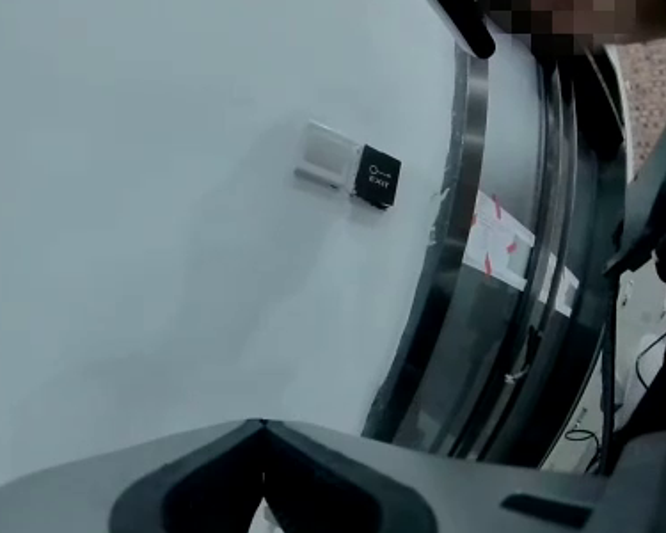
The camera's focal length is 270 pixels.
Input: Depth reading at the small switch plate @ [343, 166]? Reply in plain English.
Output: The range from the camera to the small switch plate @ [343, 166] is 0.454 m.
Input: Say whether point [215, 190] is located less than 0.2 m from the camera that shot this. Return a boolean.
Output: False
Input: Let me know the depth of point [480, 445]. Reply in plain English.
Output: Point [480, 445] is at a depth of 1.231 m.
Input: whats closer to the camera point [15, 389] or point [411, 105]
Reply in plain English.
Output: Of point [15, 389] and point [411, 105], nearest the camera position is point [15, 389].
Input: what is distance of point [157, 89] to the camera
Reply in plain English.
Output: Seen from the camera, point [157, 89] lies at a depth of 0.297 m.
Input: Guess how far point [233, 322] is from the lens. Reply in plain English.
Output: The distance between the camera and point [233, 322] comes out to 0.395 m.
Input: What's the camera depth reading for point [436, 135]? Reply in plain English.
Output: Looking through the camera, point [436, 135] is about 0.546 m away.
Input: Tell me the distance between point [233, 322] and the small switch plate @ [343, 166]. Reply in plain English.
Output: The distance separating point [233, 322] and the small switch plate @ [343, 166] is roughly 0.317 m.
